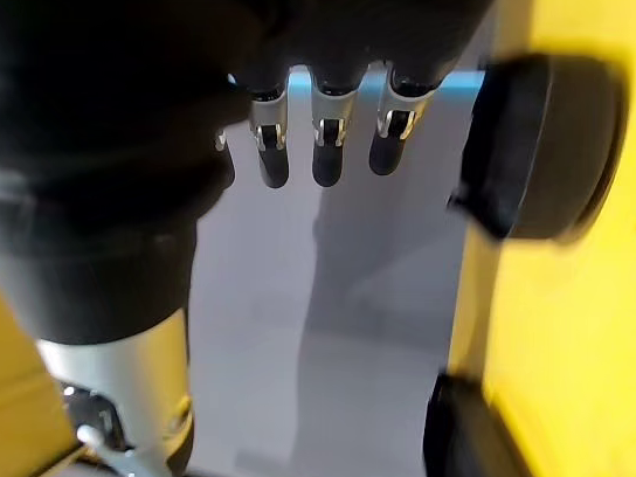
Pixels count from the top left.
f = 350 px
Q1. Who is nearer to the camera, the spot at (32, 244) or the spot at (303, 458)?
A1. the spot at (32, 244)

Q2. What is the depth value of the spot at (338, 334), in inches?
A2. Maybe 33.0 inches.

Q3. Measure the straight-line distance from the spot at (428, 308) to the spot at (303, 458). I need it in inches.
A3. Roughly 19.2 inches in a straight line.

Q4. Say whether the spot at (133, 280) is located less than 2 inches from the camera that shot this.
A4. no

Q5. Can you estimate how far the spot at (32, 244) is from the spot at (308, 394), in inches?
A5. Around 35.1 inches, point to point.

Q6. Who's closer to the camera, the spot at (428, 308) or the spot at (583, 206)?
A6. Pretty sure it's the spot at (583, 206).

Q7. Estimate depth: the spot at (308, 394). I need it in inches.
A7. The spot at (308, 394) sits about 34.0 inches away.

